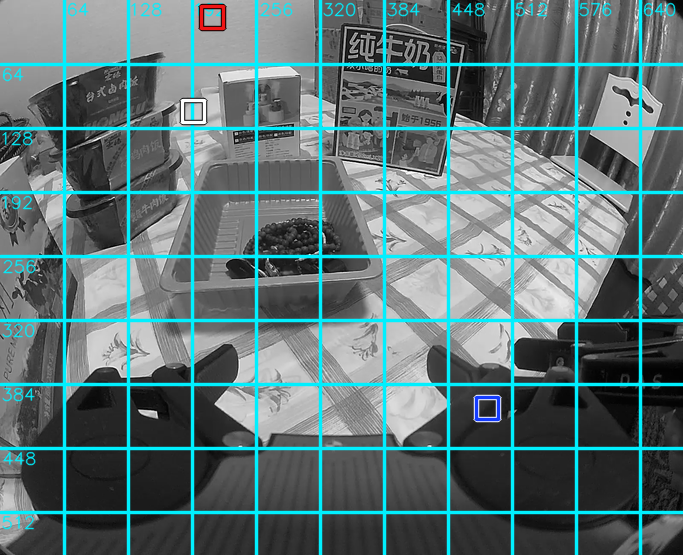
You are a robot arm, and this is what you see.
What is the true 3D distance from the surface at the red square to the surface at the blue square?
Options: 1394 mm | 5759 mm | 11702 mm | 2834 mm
1394 mm
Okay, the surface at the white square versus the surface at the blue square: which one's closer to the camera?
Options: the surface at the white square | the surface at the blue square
the surface at the blue square
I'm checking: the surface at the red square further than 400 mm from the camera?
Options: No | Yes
Yes
